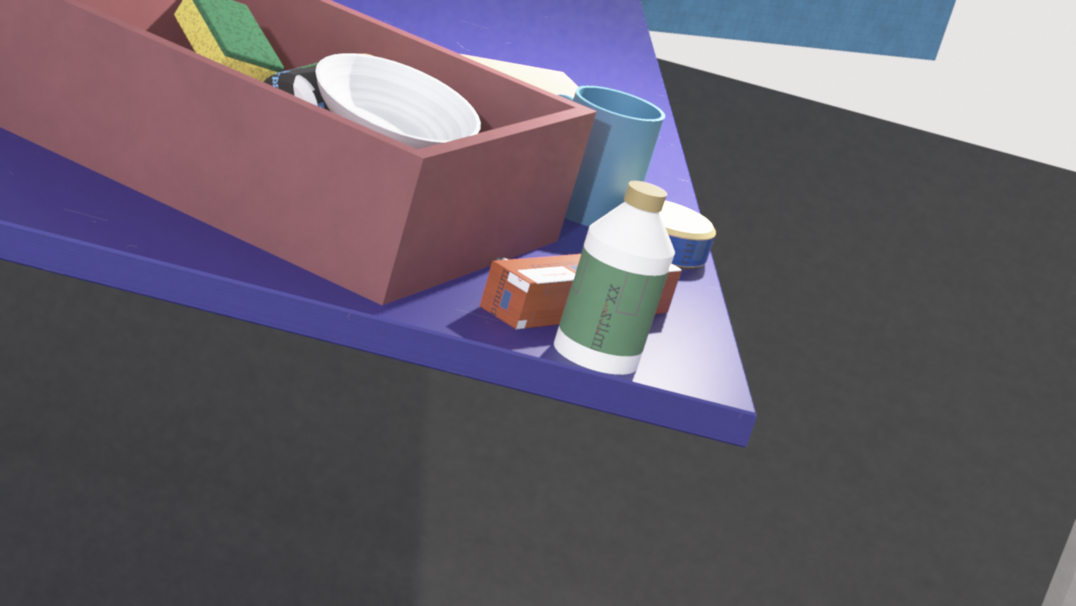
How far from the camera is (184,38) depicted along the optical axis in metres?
2.221

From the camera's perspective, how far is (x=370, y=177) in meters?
1.852

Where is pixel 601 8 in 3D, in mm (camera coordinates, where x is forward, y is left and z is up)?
(3021, -77, 359)

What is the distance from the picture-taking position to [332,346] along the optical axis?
411.3 centimetres

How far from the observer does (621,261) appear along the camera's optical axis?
6.032 ft

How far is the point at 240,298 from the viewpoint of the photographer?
1.835 meters

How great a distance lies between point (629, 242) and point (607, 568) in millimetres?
1828

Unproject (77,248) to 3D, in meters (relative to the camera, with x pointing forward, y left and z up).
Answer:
(1.818, 0.338, 0.040)

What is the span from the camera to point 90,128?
1960 mm

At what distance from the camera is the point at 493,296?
1913 millimetres

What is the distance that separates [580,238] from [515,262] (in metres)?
0.243

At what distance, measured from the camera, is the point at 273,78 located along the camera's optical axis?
6.593ft

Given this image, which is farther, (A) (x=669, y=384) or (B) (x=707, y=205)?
(B) (x=707, y=205)

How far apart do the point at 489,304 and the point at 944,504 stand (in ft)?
8.040

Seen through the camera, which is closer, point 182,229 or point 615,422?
point 182,229

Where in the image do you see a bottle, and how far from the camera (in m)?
(618, 284), 1.844 m

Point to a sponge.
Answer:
(228, 36)

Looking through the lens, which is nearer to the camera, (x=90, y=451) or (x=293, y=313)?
(x=293, y=313)

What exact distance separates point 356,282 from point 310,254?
44 mm
